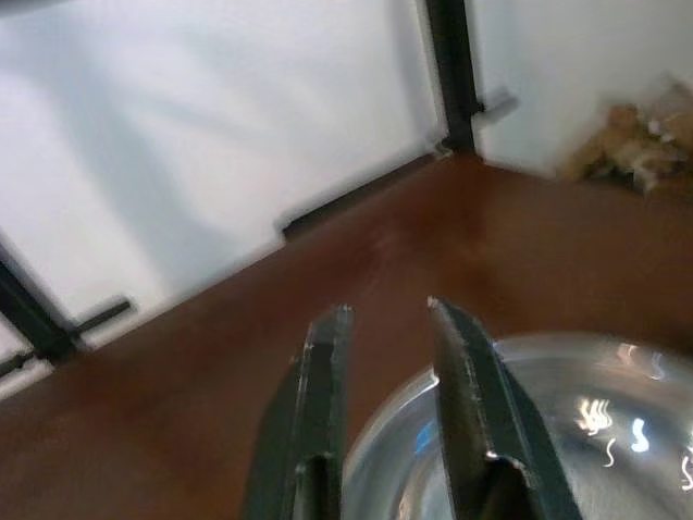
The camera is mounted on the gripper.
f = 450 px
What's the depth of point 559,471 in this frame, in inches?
2.6 in.
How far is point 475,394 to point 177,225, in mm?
815 mm.
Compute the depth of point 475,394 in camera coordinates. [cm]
7.5 cm.
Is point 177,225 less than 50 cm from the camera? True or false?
False.
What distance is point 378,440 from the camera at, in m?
0.228 m.
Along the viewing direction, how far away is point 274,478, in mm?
64 mm.
